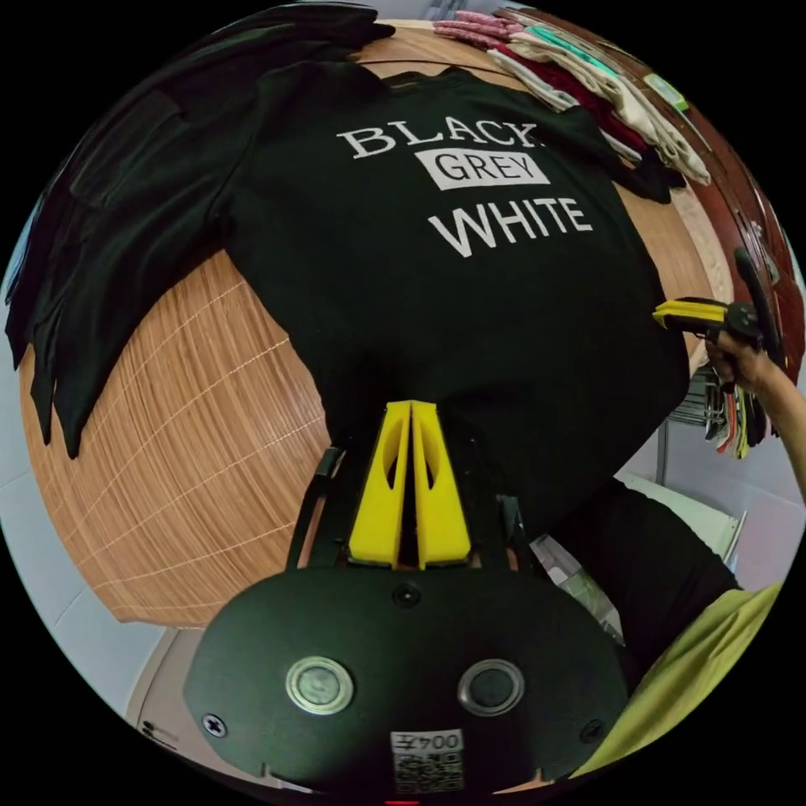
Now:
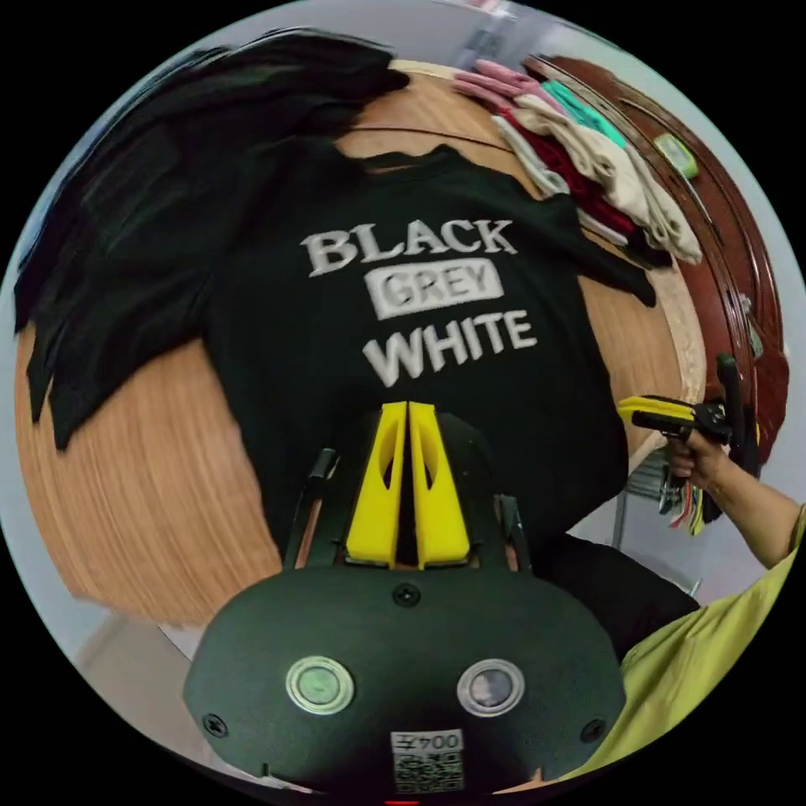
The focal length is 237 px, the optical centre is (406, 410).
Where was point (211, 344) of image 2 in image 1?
[238, 246]
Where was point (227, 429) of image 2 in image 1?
[265, 335]
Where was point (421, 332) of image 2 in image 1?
[483, 207]
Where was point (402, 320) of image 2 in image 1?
[464, 193]
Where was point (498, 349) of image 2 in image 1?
[563, 230]
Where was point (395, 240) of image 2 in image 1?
[434, 131]
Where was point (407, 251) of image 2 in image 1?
[450, 137]
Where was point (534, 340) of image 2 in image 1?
[590, 226]
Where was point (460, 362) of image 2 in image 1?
[531, 236]
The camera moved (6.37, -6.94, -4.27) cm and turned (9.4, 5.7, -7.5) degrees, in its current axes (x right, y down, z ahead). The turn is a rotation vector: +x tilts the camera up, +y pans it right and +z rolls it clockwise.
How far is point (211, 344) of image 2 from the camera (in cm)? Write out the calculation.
In image 1: (238, 246)
Lens distortion: too large to triangulate
Estimated depth: about 19.8 cm
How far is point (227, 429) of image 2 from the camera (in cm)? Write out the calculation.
In image 1: (265, 335)
Lens distortion: too large to triangulate
Estimated depth: about 20.9 cm
